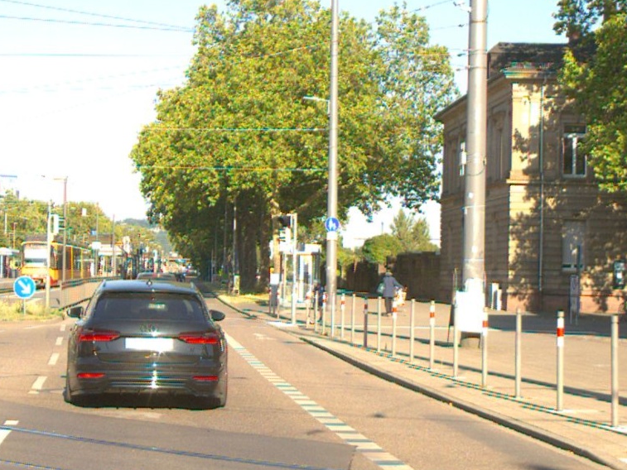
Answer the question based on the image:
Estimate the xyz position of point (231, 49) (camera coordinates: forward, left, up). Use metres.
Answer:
(77.66, 4.80, 10.29)

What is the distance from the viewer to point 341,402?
16.8 metres

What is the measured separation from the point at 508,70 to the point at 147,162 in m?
27.1

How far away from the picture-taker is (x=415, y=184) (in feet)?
263

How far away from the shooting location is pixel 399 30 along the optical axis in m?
78.4

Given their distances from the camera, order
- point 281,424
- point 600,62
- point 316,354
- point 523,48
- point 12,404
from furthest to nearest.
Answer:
point 523,48 > point 600,62 > point 316,354 > point 12,404 > point 281,424

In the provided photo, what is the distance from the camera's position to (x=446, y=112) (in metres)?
70.7

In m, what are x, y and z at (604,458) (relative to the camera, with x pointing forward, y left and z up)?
(11.72, -2.49, -1.84)

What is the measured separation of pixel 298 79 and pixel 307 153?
4.73 m

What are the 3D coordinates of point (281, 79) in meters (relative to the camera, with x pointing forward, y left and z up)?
(73.21, 1.77, 8.12)

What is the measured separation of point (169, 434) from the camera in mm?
12482

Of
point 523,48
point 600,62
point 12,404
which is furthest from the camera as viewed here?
point 523,48

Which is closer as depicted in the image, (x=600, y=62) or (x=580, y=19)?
(x=600, y=62)

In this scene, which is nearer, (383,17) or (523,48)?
(523,48)

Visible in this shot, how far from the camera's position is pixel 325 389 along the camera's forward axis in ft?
62.6

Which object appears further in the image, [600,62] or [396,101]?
[396,101]

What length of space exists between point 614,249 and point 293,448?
159 ft

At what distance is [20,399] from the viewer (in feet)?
51.5

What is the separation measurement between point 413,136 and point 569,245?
21.3m

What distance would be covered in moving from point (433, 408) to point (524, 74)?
141 feet

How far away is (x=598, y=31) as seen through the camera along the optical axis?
52.5m

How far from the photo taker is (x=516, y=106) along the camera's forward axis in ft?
192

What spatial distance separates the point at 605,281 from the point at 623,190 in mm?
3807
